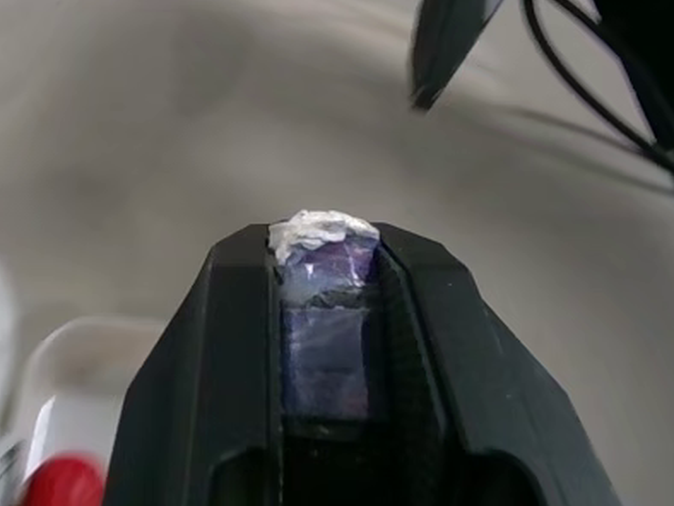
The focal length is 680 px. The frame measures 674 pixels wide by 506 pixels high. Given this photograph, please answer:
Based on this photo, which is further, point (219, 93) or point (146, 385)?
point (219, 93)

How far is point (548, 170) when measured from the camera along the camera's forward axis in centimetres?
30.8

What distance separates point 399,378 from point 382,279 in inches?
0.59

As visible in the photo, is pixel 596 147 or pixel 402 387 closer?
pixel 402 387

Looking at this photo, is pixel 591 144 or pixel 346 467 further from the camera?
pixel 591 144

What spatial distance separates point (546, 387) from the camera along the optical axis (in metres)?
0.067

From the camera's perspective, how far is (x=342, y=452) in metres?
0.070

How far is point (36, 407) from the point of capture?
163 mm

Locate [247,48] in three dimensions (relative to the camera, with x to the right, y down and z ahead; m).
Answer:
(-0.040, -0.090, 0.291)

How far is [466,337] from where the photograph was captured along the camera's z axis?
68 mm

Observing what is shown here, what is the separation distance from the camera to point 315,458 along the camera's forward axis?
7.0cm

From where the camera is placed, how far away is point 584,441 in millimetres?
65

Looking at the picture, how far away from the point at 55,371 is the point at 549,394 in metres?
0.138

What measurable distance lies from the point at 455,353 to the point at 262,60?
0.246 m

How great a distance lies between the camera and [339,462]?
0.070 m

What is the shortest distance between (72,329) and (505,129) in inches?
8.68

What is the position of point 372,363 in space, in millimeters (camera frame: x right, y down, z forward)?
(4, 12, 75)

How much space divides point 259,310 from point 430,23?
13.7cm

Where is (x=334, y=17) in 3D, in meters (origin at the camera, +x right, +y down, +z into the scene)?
(-0.001, -0.116, 0.327)

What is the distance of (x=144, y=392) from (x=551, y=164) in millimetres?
278

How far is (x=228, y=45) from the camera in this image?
0.287 meters
